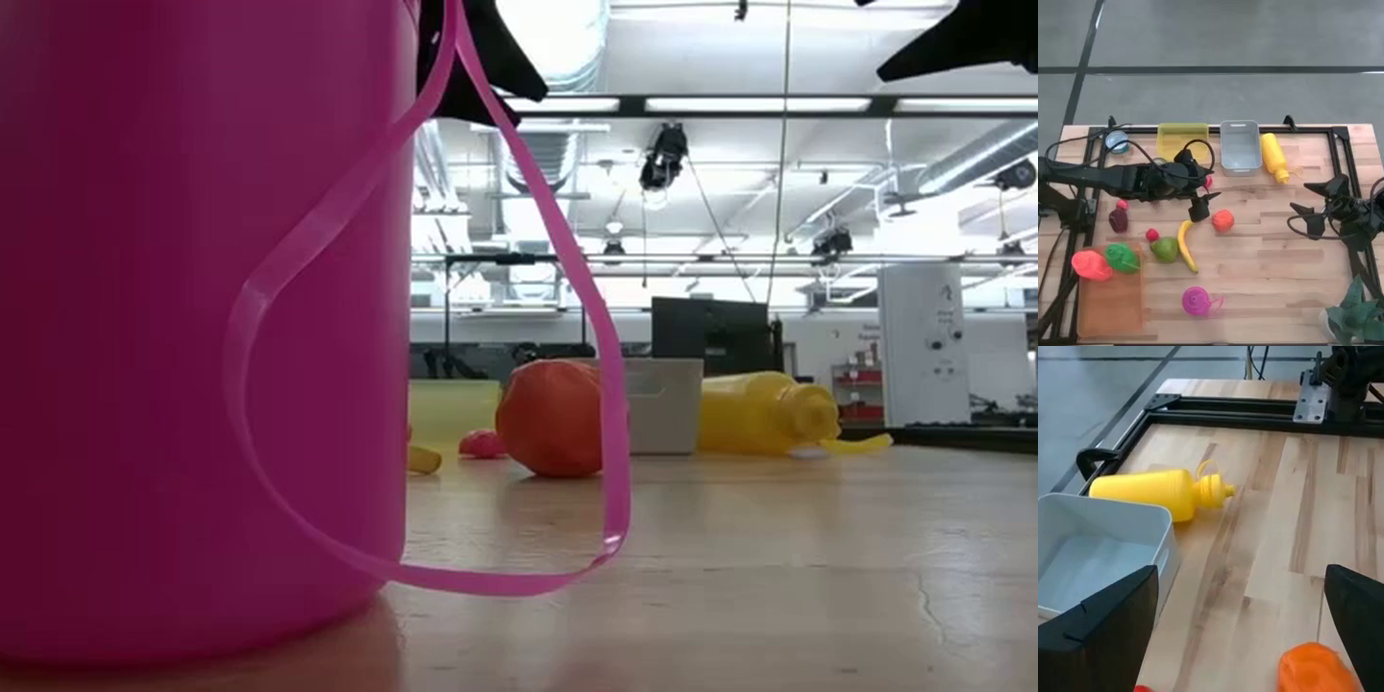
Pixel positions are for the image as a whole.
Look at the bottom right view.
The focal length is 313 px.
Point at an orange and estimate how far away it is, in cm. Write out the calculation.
Location: (1319, 671)
Opposite edges: (1276, 666), (1347, 666)
Span in pixels = 1347 - 1276 = 71 px
True span: about 5.6 cm
Depth = focal length * true span / span in pixels = 313 * 5.6 / 71 = 24.7 cm
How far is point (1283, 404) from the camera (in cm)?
57.9
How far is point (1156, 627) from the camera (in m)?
0.352
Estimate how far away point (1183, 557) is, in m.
0.409
